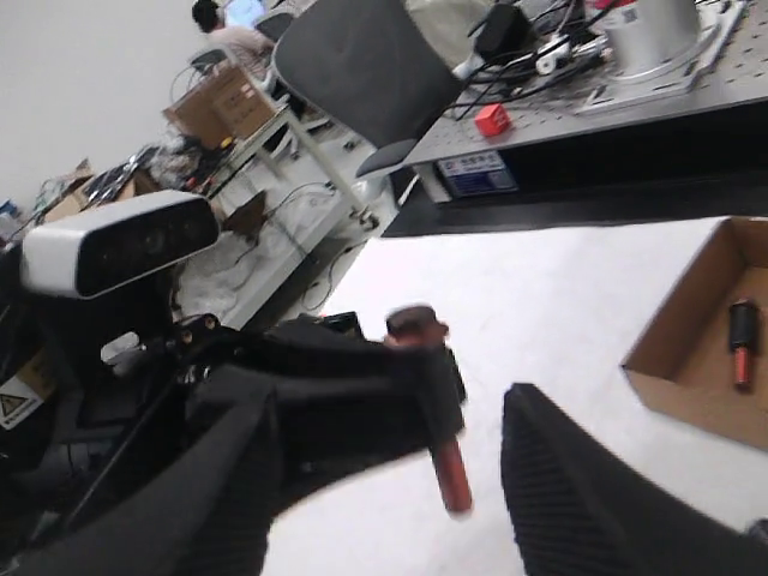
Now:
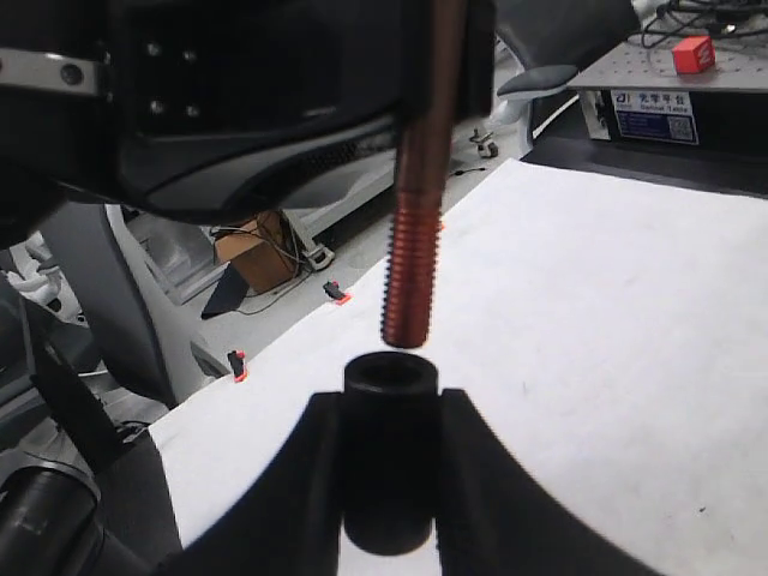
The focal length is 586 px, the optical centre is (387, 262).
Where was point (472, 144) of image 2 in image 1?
[352, 220]
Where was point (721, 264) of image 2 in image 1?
[550, 290]
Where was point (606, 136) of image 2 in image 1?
[447, 198]
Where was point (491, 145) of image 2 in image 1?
[371, 217]
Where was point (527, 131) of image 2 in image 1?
[393, 200]
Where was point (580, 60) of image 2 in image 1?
[419, 130]
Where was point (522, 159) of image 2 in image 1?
[382, 235]
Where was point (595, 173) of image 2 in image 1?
[444, 233]
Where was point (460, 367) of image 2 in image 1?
hidden
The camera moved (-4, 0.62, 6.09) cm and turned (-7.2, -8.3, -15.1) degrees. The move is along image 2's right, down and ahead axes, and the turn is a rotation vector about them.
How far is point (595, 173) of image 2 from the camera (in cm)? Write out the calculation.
In image 1: (444, 233)
Lens distortion: small
Without the rotation = (444, 233) rotated by (7.2, 8.3, 15.1) degrees = (548, 185)
Disparity in x = 548 - 595 = -47 px
Pixels from centre = 548 - 387 = 161 px
Depth = (focal length · move right - pixels from centre · move ahead) / disparity = (586 · (-4) - 161 · 6.09) / (-47) = (-2344 - 980.49) / (-47) = -3324.49 / (-47) = 70.7 cm
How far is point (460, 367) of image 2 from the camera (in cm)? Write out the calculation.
In image 1: hidden, so can't triangulate
Depth by eye ≈ 54.0 cm
